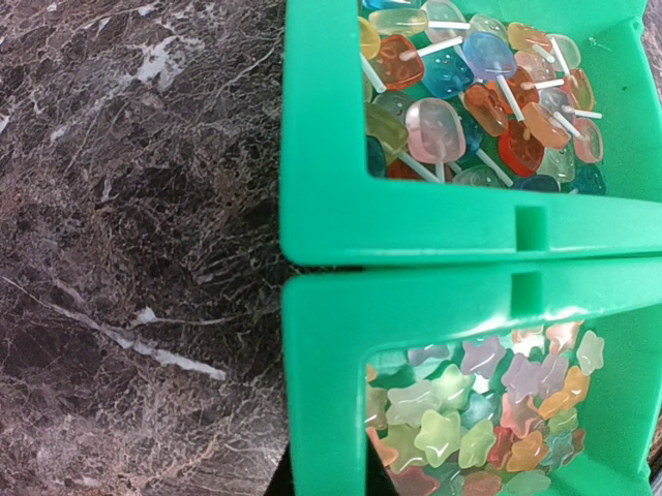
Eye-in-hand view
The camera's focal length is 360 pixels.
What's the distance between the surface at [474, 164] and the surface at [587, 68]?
The distance is about 9.7cm.
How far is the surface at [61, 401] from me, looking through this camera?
12.4cm.
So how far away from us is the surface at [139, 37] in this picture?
Roughly 13.1cm from the viewpoint.
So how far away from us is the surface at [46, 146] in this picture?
Depth: 12.4cm.
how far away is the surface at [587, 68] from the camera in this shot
Estimated at 12.8cm.
